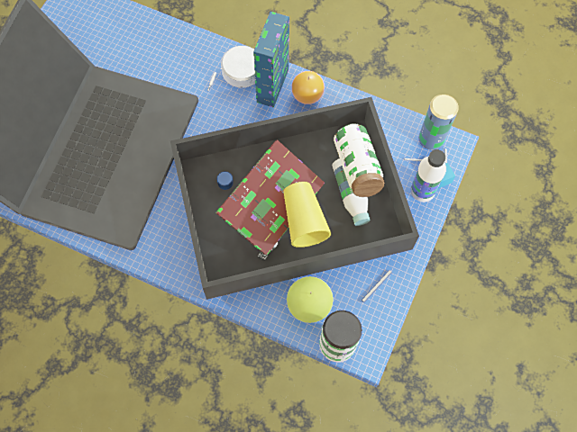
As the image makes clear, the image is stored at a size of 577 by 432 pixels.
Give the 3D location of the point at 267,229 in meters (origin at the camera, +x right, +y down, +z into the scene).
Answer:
(-0.039, 0.026, 1.365)

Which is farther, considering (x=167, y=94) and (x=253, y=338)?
(x=253, y=338)

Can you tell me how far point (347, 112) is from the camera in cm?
146.6

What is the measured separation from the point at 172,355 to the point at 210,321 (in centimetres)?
14.4

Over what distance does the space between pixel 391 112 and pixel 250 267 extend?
0.441 meters

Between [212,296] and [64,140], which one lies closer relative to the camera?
[212,296]

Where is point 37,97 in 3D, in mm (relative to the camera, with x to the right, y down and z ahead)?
(-482, -228, 1424)

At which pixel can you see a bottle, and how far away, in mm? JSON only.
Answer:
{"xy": [428, 175], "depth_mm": 1348}

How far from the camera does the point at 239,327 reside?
215.0cm

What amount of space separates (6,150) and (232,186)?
0.424 m

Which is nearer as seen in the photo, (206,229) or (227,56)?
(206,229)

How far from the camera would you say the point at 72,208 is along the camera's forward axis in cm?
142.4

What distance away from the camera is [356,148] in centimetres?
136.2

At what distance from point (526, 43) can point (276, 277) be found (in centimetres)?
159.6

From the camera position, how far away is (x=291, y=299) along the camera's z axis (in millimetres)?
1308

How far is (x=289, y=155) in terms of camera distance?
1.383m

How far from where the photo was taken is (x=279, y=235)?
1.372 metres

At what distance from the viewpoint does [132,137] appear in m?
1.483
